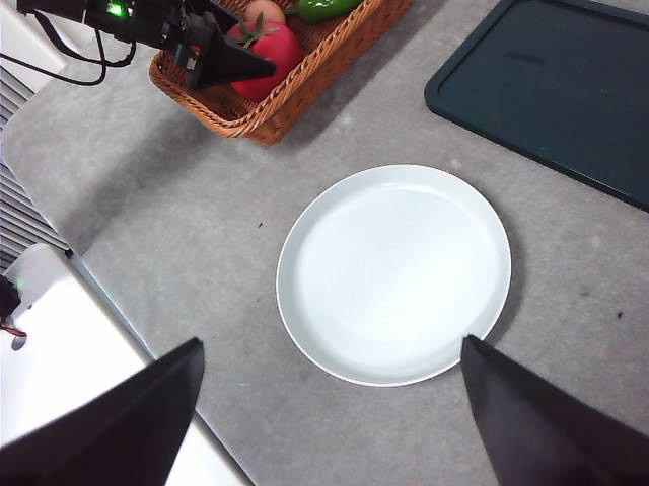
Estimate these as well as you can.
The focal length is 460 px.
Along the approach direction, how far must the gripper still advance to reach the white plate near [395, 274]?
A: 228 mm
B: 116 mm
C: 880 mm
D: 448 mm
A
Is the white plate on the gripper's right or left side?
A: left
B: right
B
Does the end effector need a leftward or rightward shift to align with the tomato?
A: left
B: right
A
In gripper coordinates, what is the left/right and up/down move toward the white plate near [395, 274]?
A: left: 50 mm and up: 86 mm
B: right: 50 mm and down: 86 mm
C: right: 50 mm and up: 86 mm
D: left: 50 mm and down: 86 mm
B
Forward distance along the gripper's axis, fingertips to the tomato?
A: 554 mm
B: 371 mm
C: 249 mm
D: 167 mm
B
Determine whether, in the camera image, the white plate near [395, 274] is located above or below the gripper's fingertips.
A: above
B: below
A
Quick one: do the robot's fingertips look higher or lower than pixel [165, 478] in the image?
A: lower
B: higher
B
